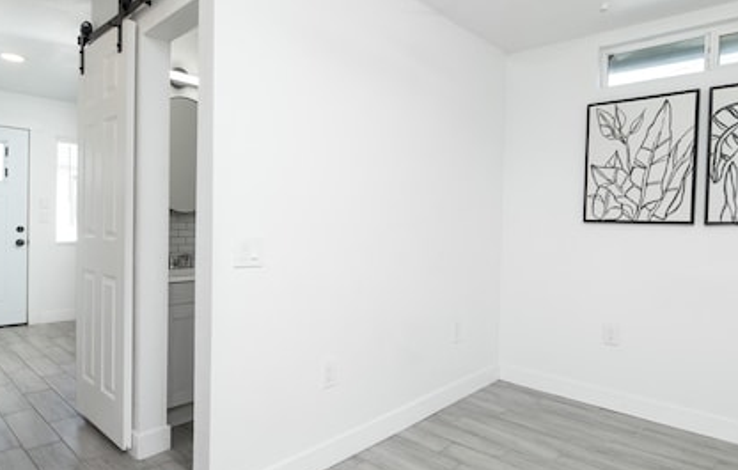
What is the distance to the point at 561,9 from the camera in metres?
2.79

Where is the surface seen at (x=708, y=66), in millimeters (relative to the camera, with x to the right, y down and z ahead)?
(2100, -1039, 2703)

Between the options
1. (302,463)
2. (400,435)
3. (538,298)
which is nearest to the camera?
(302,463)

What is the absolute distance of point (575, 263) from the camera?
3.28 meters

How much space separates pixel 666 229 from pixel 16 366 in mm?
5014

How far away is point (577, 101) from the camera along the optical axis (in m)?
3.23

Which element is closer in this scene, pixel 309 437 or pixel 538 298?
pixel 309 437

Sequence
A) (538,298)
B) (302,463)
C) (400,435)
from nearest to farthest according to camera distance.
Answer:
(302,463) → (400,435) → (538,298)

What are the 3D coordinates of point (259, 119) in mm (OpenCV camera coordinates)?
(-467, -506, 2060)

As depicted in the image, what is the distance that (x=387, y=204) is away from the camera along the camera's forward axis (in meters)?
2.71

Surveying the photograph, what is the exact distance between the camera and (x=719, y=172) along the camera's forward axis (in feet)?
8.65

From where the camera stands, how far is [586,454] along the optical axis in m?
2.52

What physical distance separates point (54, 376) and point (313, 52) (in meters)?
3.29

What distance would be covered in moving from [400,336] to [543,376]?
135 cm

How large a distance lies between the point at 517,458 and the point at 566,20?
8.81 feet

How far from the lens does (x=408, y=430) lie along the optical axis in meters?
2.85

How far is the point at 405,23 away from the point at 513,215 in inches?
66.3

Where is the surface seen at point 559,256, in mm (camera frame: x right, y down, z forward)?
(1411, 154, 3358)

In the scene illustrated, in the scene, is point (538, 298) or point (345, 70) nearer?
point (345, 70)

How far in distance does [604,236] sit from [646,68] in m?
1.17

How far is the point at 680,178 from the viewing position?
2.78m

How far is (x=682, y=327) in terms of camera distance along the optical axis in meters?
2.83
